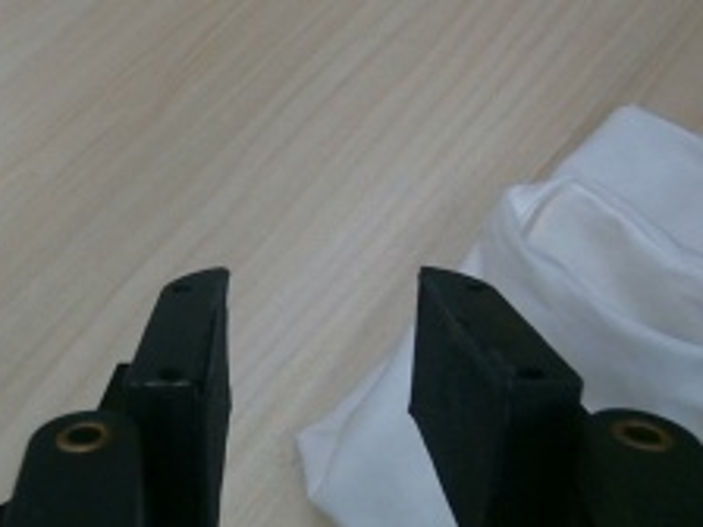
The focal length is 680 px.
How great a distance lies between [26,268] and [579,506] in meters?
0.234

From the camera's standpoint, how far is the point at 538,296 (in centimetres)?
23.5

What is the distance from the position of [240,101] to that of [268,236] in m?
0.064

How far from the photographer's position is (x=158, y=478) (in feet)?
0.242

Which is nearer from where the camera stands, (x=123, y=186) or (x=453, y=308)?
(x=453, y=308)

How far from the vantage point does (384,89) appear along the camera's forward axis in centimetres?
28.3

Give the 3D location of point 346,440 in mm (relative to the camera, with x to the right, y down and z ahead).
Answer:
(-2, 57, 221)

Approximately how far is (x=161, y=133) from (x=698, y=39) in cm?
22.0

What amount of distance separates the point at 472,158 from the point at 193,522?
216 millimetres

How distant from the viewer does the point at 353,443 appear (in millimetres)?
219

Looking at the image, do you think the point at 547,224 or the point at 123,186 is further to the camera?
the point at 123,186

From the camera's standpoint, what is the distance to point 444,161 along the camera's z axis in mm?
270

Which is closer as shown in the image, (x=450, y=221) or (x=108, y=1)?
(x=450, y=221)

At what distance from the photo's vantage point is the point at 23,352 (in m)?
0.239

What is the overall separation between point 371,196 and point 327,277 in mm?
37

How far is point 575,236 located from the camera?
9.51 inches

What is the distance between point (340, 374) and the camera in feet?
0.778

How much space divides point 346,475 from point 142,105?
0.172 meters

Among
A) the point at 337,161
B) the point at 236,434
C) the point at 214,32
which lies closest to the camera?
the point at 236,434

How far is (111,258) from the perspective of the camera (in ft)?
0.833

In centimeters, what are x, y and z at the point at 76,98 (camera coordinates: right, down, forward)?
(-11.8, -7.1, 28.2)

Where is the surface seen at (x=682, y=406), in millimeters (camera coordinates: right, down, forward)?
(100, 44, 221)

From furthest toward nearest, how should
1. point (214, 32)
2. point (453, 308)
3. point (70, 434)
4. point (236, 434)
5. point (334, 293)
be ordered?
point (214, 32) > point (334, 293) > point (236, 434) > point (453, 308) > point (70, 434)
